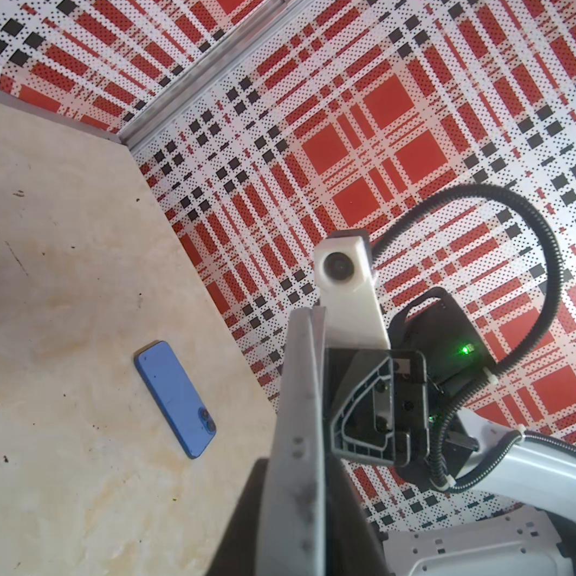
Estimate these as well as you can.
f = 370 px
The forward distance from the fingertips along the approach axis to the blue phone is 30.6 centimetres.
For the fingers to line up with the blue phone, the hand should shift 15.2 centimetres left.
